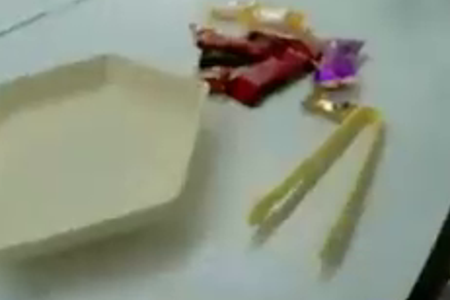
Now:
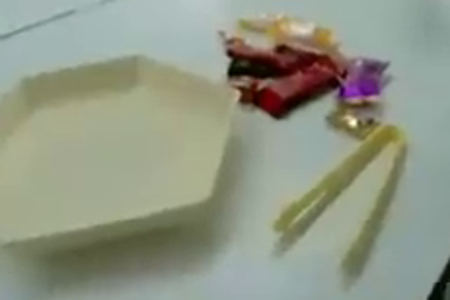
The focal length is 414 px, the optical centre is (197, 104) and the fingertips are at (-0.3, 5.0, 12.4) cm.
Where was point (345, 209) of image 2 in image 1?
[323, 197]
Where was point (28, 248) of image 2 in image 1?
[7, 256]
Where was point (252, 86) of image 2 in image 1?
[223, 76]
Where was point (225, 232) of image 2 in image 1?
[199, 229]
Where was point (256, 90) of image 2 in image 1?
[228, 80]
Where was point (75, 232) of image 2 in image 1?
[53, 237]
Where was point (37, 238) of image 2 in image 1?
[17, 246]
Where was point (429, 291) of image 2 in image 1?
[418, 272]
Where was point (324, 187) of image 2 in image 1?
[300, 176]
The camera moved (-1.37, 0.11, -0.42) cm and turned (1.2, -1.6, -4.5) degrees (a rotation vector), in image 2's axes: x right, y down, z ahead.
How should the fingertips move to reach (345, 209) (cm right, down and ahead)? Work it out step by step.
Match in image 1: (323, 197)
Lens distortion: too large to triangulate
Depth ≈ 24.8 cm
Right of the camera ≈ 9.5 cm
Down from the camera ≈ 6.8 cm
From the fingertips = (right, down, depth) - fingertips = (9.5, 6.8, 24.8) - (-0.3, 5.0, 12.4) = (9.8, 1.8, 12.4) cm
Is that point where the fingertips would close? no
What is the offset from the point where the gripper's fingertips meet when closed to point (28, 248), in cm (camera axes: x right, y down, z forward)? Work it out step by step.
Match in image 1: (7, 256)
Lens distortion: too large to triangulate
Depth ≈ 20.4 cm
Right of the camera ≈ -9.3 cm
Down from the camera ≈ 7.9 cm
From the fingertips = (right, down, depth) - fingertips = (-9.3, 7.9, 20.4) - (-0.3, 5.0, 12.4) = (-9.0, 2.9, 8.0) cm
Is that point where the fingertips would close? no
